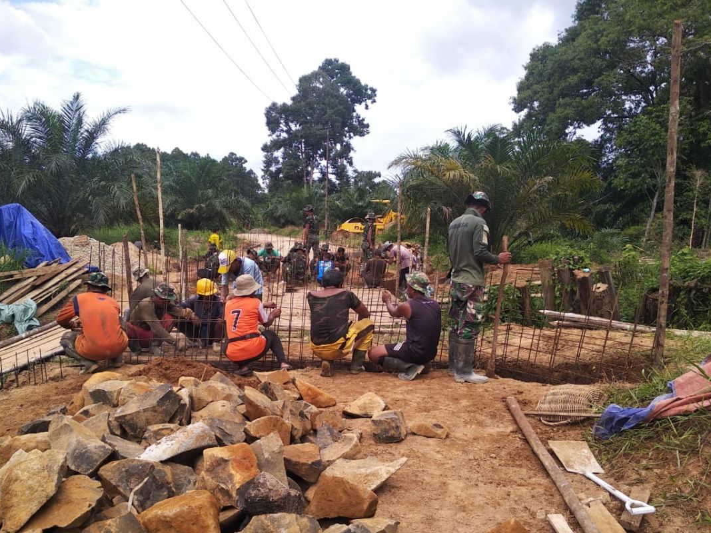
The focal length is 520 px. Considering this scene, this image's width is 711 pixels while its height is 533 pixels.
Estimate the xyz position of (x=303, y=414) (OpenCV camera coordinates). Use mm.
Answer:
(-369, 1049, 3671)

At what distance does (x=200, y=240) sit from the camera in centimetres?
1791

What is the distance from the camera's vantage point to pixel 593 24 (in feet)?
60.4

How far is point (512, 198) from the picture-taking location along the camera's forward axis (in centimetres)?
1213

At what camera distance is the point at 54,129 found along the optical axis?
13900mm

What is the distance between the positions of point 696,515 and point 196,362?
3955 millimetres

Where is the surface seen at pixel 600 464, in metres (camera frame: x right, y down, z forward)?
(1.46, 1.18, 3.15)

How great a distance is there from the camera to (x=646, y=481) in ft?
9.46

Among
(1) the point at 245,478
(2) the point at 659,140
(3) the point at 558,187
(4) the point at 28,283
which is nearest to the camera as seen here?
(1) the point at 245,478

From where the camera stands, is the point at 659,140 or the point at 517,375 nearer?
the point at 517,375

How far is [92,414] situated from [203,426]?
103 centimetres

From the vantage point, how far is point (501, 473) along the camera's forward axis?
10.3ft

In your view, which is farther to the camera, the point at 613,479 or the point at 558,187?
the point at 558,187

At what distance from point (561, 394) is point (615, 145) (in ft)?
56.4

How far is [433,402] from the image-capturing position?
4.32 m

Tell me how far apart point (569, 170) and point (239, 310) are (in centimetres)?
978

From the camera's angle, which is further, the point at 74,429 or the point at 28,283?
the point at 28,283

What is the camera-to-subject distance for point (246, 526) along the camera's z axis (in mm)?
2313

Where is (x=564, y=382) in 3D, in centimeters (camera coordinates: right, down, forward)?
(214, 119, 541)

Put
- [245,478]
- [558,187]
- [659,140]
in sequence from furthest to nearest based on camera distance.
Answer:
[659,140], [558,187], [245,478]

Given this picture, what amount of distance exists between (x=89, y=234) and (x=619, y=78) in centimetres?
1772

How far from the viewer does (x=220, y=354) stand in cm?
535

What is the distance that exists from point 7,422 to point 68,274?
6250 mm
